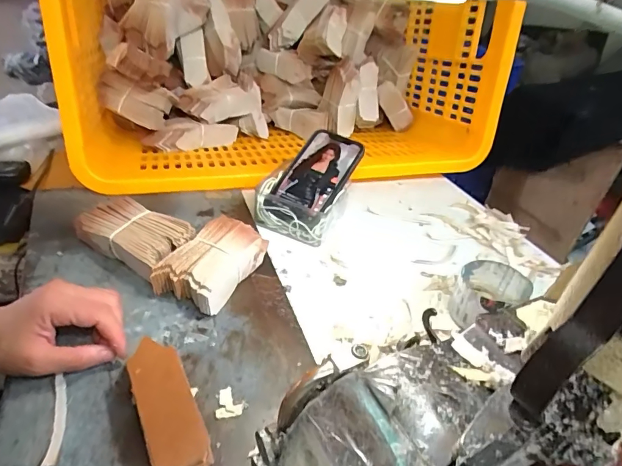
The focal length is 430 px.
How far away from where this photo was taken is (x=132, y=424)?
33.8 cm

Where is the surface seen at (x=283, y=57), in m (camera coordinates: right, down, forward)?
(-0.049, -0.315, 0.776)

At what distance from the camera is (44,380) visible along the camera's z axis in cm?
35.3

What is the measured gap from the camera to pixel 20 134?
29.74 inches

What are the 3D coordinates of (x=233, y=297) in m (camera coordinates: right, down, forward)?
(-0.081, 0.068, 0.452)

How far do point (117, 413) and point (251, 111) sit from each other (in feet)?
1.80

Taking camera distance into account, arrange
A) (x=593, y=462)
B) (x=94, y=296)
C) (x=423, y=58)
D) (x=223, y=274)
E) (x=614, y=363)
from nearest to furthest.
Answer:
(x=614, y=363), (x=593, y=462), (x=94, y=296), (x=223, y=274), (x=423, y=58)

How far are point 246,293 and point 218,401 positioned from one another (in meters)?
0.13

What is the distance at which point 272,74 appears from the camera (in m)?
0.80

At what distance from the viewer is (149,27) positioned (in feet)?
2.14

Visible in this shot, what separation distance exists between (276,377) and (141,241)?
0.20 meters

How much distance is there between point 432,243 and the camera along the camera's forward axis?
0.57 meters

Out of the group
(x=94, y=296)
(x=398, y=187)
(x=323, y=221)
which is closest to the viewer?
(x=94, y=296)

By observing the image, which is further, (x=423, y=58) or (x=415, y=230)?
(x=423, y=58)

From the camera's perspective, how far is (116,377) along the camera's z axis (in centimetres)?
36.8

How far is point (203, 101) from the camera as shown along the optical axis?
0.68 metres

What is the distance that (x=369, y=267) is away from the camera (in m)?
0.52

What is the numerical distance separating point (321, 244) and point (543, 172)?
1.44 meters

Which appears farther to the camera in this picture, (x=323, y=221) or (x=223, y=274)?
(x=323, y=221)

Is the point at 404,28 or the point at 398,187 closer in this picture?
the point at 398,187

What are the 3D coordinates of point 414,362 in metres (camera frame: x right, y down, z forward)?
(0.057, 0.071, 0.239)

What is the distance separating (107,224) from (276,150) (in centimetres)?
32.3

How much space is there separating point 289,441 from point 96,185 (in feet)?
1.43
